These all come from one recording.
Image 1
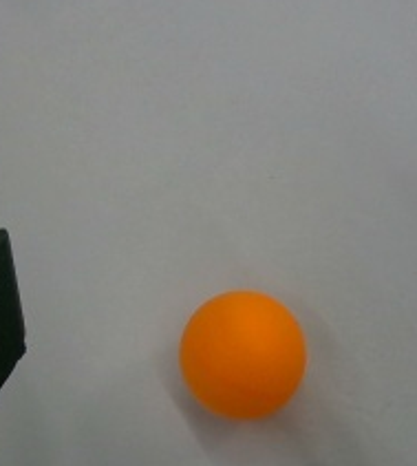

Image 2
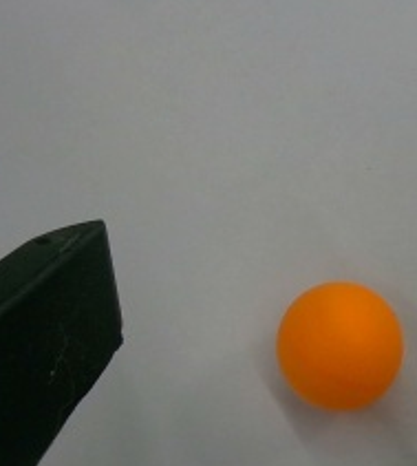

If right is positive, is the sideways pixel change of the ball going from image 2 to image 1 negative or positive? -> negative
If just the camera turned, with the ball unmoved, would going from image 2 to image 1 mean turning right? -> yes
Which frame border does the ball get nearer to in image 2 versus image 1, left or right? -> right
